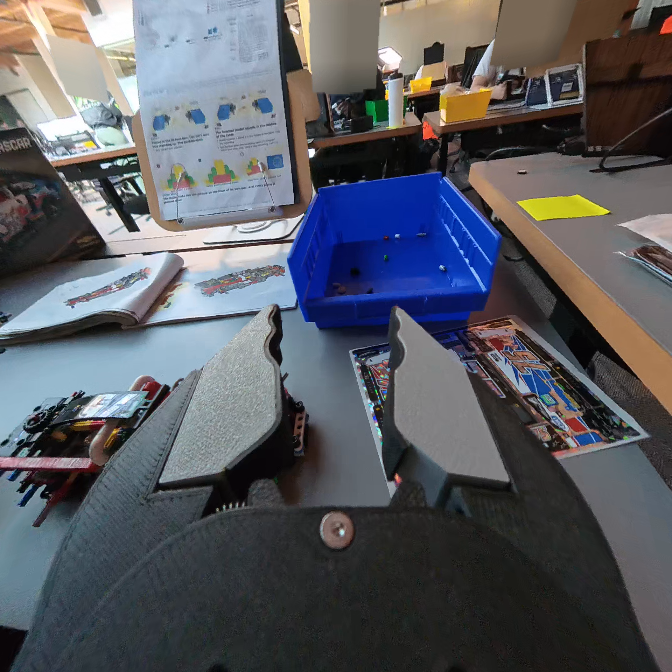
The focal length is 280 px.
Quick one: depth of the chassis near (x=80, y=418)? Depth: 21.5cm.
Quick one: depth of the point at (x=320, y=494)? Depth: 21.4cm.
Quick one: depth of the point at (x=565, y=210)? Depth: 36.6cm.
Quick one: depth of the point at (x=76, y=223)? Depth: 72.2cm.
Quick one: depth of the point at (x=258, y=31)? Depth: 51.7cm.
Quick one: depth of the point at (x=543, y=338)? Depth: 29.8cm.
